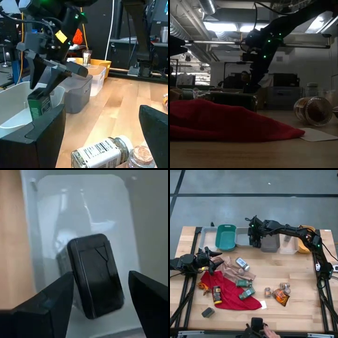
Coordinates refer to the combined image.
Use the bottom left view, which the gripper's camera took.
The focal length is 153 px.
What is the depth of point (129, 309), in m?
0.183
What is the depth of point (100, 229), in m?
0.200
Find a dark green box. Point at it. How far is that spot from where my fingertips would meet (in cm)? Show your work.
Where the fingertips would meet: at (100, 279), depth ≈ 10.9 cm
Dark green box: at (95, 275), depth ≈ 10.8 cm
Forward = object depth - fingertip depth = 10.8 - 10.9 = -0.1 cm
Right of the fingertips ≈ -0.4 cm
Down from the fingertips ≈ -0.3 cm
Straight-line distance = sqrt(forward^2 + right^2 + down^2) = sqrt((-0.1)^2 + (-0.4)^2 + (-0.3)^2) = 0.5 cm
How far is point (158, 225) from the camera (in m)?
0.164
